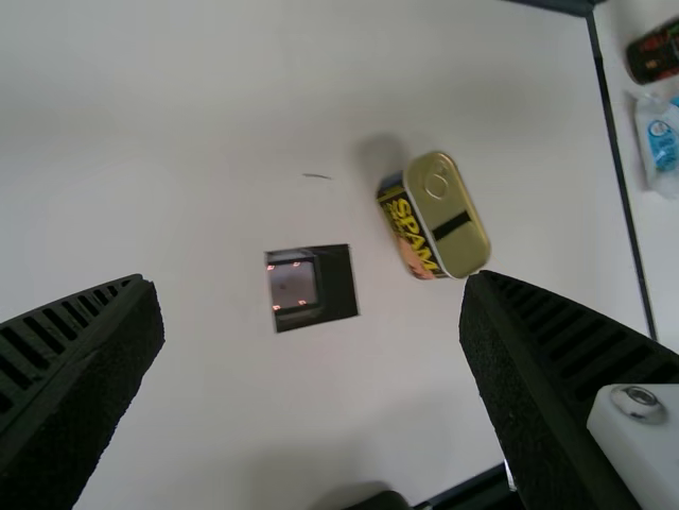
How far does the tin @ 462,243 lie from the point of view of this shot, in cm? 33 centimeters
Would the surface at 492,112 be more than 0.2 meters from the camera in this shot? yep
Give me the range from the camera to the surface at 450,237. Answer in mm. 328 millimeters
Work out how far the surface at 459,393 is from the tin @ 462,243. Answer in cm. 15 centimeters
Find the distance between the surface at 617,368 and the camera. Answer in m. 0.08 meters
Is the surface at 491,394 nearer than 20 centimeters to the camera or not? yep
